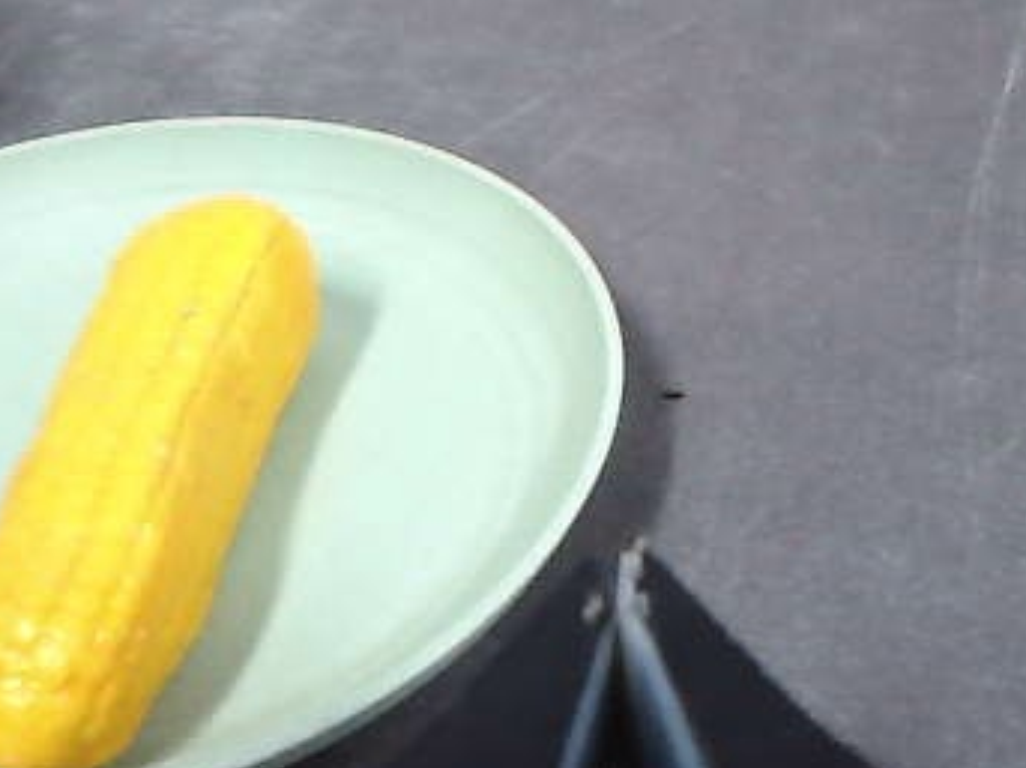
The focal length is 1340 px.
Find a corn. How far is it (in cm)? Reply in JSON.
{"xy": [94, 578], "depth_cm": 21.5}
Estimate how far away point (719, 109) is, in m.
0.401
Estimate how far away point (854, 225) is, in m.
0.354
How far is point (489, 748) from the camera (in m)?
0.090
